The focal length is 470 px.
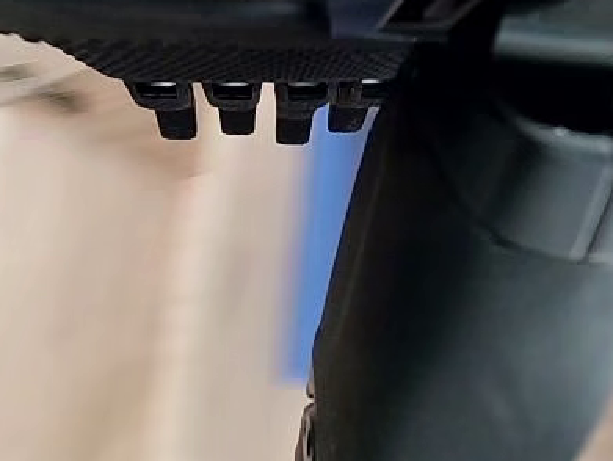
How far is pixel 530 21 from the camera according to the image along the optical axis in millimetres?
45

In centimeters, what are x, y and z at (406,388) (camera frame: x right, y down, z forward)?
(1.2, 1.8, 5.7)

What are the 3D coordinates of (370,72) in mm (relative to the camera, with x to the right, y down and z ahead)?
(10, -25, 75)

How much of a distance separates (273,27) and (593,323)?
1.81 inches

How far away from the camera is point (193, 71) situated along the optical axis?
79mm

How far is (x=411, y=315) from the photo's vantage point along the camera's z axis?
0.054 m

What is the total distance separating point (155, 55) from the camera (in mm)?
71

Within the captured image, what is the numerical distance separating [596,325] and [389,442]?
0.027m

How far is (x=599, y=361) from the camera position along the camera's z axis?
0.053m

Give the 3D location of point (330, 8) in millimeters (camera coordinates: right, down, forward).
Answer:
(2, -24, 50)

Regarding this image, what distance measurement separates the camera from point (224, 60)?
0.237 ft

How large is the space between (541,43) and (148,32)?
41 mm

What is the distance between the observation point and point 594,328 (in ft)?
0.168

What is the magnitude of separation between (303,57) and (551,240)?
0.041 meters

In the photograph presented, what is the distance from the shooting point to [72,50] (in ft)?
0.229

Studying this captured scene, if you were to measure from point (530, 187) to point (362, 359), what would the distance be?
0.095ft

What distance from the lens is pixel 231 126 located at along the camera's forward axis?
19.0cm
